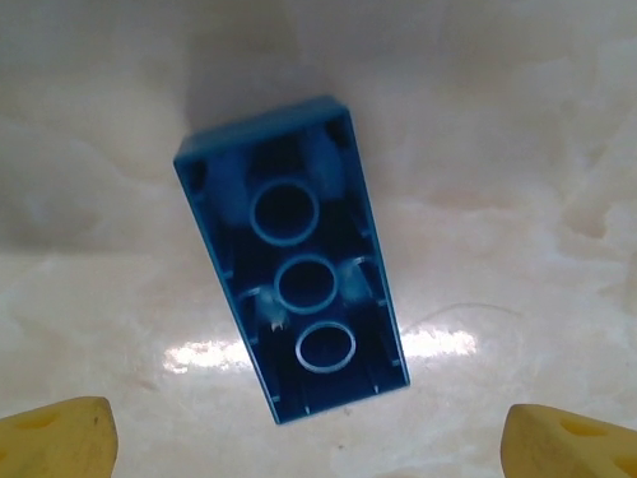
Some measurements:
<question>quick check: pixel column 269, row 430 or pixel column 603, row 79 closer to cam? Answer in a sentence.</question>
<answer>In this photo, of pixel column 269, row 430 and pixel column 603, row 79, the one closer to the camera is pixel column 603, row 79.</answer>
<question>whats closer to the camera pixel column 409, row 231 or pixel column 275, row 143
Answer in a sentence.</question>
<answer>Of pixel column 409, row 231 and pixel column 275, row 143, the lower depth value goes to pixel column 275, row 143.</answer>
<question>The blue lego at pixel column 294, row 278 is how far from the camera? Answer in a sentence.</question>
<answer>The distance from the camera to the blue lego at pixel column 294, row 278 is 10.5 centimeters.</answer>
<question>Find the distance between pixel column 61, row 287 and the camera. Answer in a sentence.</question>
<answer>Looking through the camera, pixel column 61, row 287 is about 11.5 centimeters away.</answer>
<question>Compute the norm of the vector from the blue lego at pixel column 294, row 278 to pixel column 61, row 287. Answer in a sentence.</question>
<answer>The blue lego at pixel column 294, row 278 and pixel column 61, row 287 are 5.6 centimeters apart.</answer>
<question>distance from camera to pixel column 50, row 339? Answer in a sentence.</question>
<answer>The estimated depth of pixel column 50, row 339 from the camera is 12.0 centimeters.</answer>
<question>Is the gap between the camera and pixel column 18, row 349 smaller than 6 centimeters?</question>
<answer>Nope</answer>
